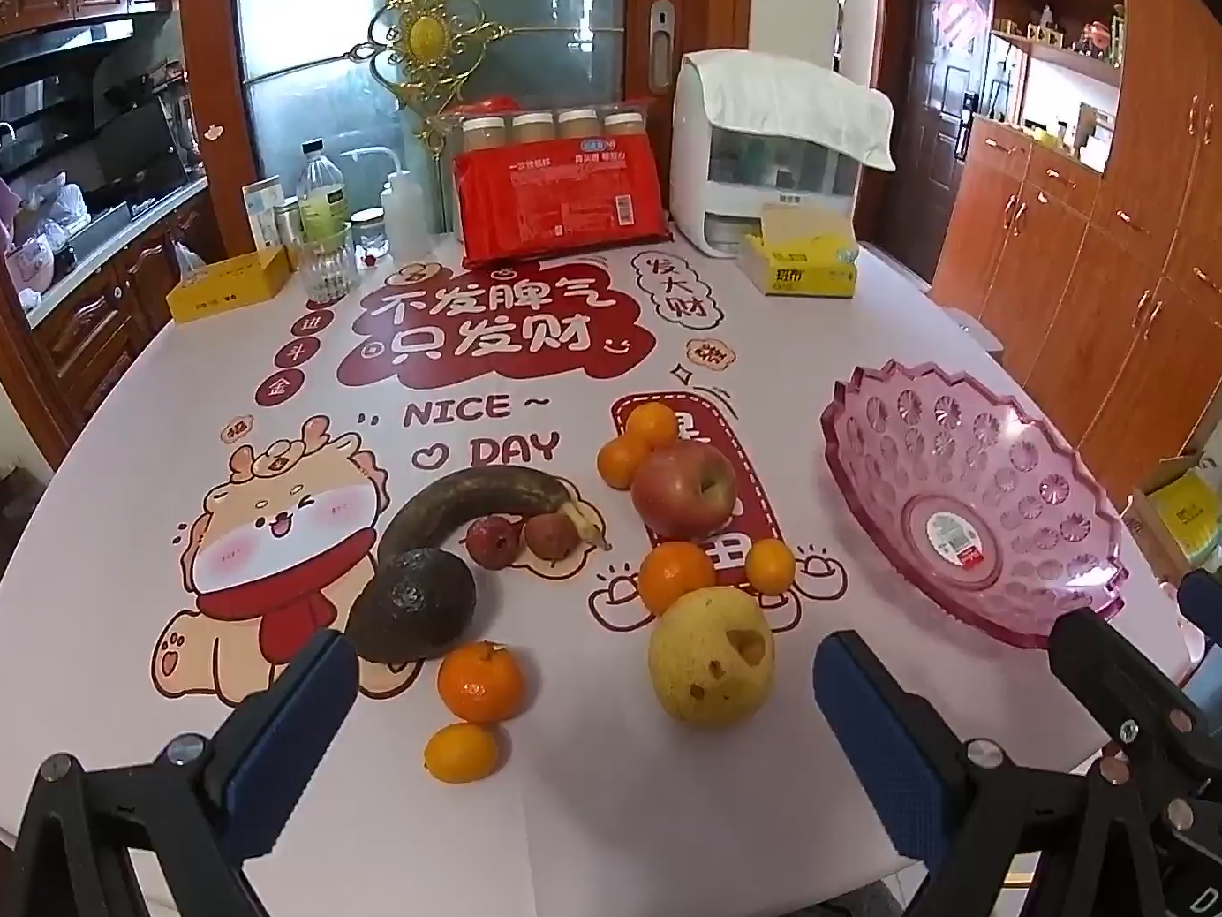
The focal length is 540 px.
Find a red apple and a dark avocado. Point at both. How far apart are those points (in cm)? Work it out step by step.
Red apple: pixel (685, 490), depth: about 32.1 cm
Dark avocado: pixel (411, 608), depth: about 27.1 cm
Difference in the image plane: about 16.3 cm
Depth difference = 32.1 - 27.1 = 5.0 cm
Total distance = sqrt(difference in the image plane^2 + depth difference^2) = sqrt(16.3^2 + 5.0^2) = 17.0 cm
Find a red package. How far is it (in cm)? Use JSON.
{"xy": [561, 206], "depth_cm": 63.9}
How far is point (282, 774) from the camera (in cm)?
7.2
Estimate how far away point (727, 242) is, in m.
0.68
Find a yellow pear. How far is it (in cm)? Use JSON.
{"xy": [712, 656], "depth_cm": 23.6}
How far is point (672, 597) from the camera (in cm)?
29.3
